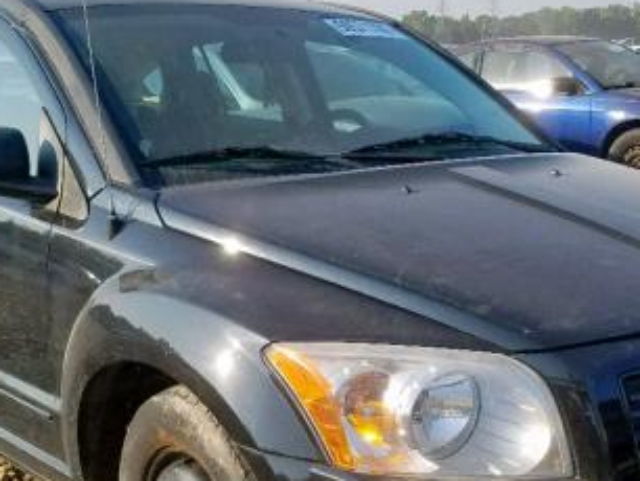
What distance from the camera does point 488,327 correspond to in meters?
2.01

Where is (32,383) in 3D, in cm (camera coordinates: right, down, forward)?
(-78, 39, 290)

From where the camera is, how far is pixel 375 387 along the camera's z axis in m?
1.99

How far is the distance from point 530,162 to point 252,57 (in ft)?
2.88

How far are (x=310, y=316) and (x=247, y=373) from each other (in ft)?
0.54

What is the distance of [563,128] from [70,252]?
307 inches

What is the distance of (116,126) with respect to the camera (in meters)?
2.76

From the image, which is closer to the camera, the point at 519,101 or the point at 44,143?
the point at 44,143

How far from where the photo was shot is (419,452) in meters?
1.94

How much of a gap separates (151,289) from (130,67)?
0.83 metres

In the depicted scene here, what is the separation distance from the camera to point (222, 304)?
2.21 metres

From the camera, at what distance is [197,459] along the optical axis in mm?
2238

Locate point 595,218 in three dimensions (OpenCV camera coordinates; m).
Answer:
(0.66, -0.05, 2.58)

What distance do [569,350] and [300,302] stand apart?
1.77ft

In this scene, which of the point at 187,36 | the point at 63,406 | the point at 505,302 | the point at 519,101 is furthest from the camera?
the point at 519,101

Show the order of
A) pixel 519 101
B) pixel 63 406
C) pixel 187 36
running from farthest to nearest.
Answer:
pixel 519 101 → pixel 187 36 → pixel 63 406

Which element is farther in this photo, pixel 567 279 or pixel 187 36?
pixel 187 36

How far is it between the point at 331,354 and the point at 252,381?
174mm

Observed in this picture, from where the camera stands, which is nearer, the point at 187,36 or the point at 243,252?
the point at 243,252

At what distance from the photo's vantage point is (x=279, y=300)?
216 centimetres

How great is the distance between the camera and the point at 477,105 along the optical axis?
356 cm

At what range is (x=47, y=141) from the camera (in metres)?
2.88

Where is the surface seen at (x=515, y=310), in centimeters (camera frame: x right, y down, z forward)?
(38, 14, 206)
